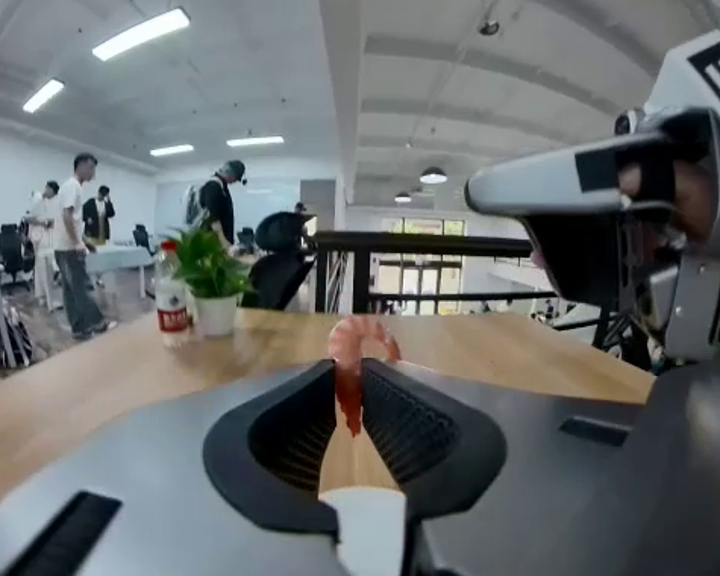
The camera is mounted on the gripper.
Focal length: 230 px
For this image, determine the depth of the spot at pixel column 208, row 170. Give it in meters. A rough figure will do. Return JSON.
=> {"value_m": 4.5}
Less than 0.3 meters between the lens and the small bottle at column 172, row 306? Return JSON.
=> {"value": false}
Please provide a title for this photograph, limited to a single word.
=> Gripping
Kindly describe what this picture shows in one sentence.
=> A gripper with black jaws holds a curved, orange shrimp-like object above a wooden table bearing a potted plant and a bottle, while several people stand in the bright room behind it.
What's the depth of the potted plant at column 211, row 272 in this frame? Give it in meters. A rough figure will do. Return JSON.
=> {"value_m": 0.4}
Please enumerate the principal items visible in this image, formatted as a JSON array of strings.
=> ["black gripper jaws", "curved orange shrimp-like object", "wooden table", "potted plant", "bottle with a red cap", "black office chair", "black railing", "people", "ceiling lights"]
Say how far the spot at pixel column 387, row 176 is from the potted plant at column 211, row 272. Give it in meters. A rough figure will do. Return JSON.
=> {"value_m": 7.4}
